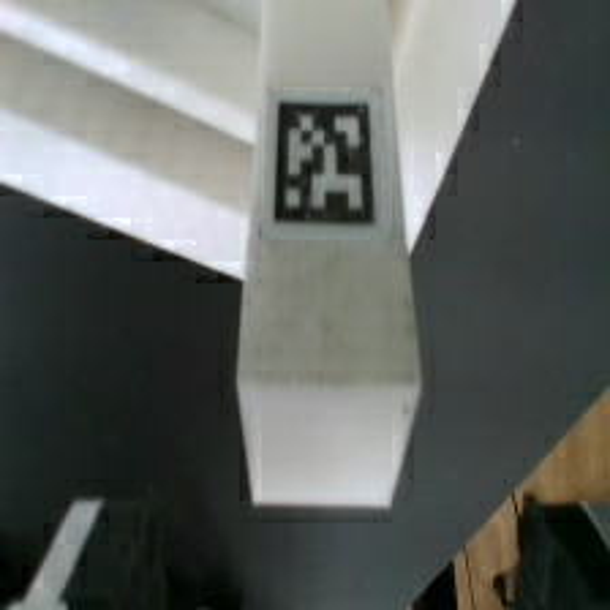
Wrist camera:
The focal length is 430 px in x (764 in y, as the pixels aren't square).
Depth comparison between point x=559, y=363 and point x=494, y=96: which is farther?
point x=559, y=363
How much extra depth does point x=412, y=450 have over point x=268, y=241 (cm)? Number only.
20.4
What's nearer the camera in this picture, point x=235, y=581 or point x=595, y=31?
point x=595, y=31
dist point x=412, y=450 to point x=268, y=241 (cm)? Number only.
22.7
